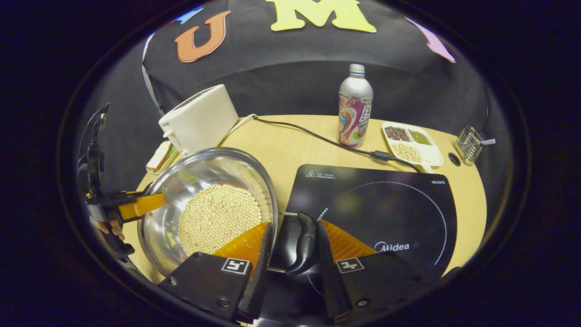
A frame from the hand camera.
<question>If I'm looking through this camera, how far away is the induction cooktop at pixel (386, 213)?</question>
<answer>About 14.9 cm.</answer>
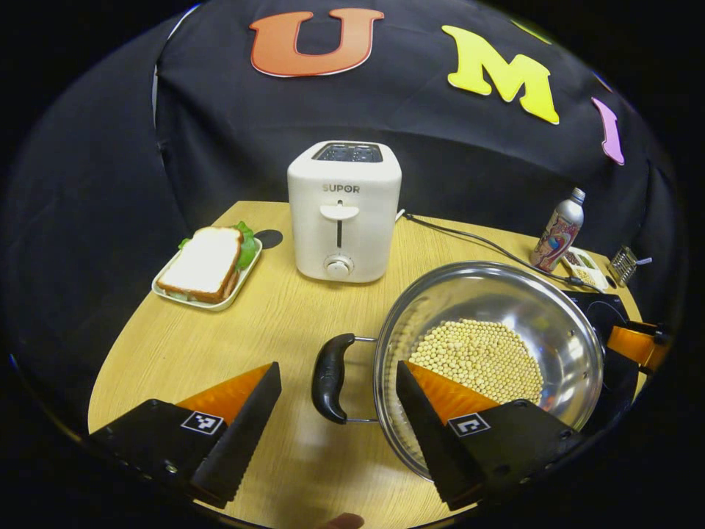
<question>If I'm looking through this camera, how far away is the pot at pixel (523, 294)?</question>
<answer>About 22.8 cm.</answer>
